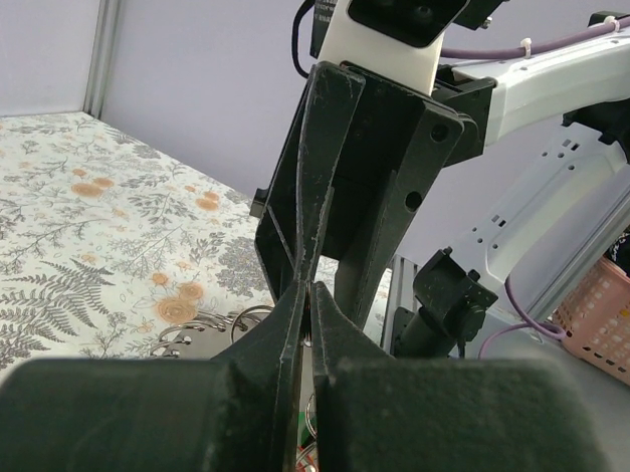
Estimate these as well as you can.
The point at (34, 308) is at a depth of 35 cm.
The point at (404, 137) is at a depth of 17 cm.
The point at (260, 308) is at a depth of 48 cm.
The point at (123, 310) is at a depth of 39 cm.
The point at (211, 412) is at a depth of 3 cm.
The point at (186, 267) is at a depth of 50 cm.
